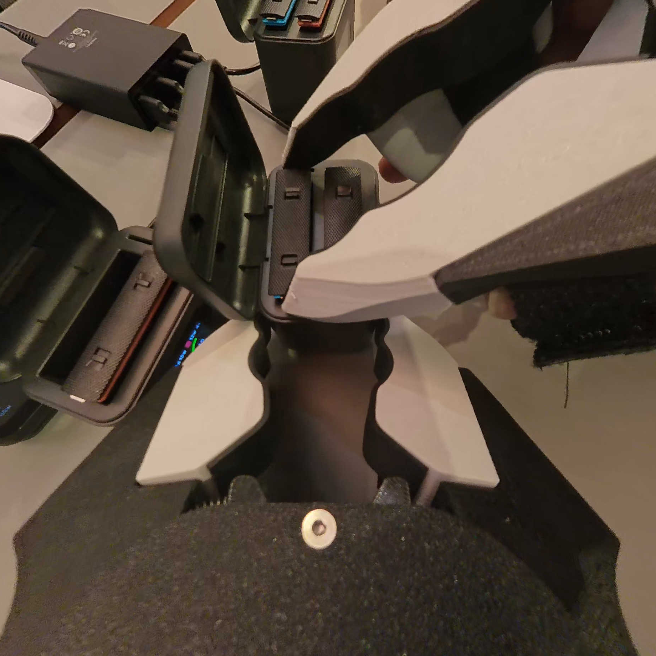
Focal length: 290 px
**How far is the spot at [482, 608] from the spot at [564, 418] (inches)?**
It comes to 5.0 in.

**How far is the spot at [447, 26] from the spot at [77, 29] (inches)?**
It comes to 11.7 in.

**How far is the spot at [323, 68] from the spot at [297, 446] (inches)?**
It comes to 8.3 in.

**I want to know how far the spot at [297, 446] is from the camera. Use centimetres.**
About 13.5 cm.

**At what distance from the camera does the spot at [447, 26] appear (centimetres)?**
The spot at [447, 26] sits about 7.1 cm away.

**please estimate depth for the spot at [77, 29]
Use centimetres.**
It's about 21.2 cm away.

